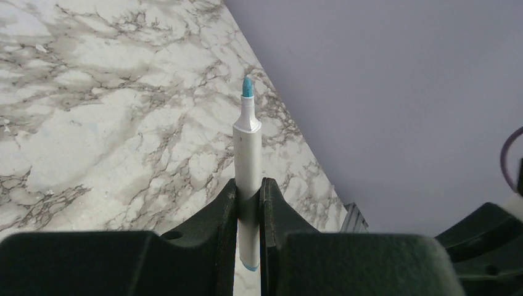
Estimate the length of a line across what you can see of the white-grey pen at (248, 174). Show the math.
Physical span ≈ 1.2 cm
Edges: (235, 174), (260, 174)
Span in pixels = 260 − 235 = 25 px
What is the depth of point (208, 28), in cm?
62.1
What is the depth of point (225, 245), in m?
0.081
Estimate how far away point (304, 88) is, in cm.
76.7
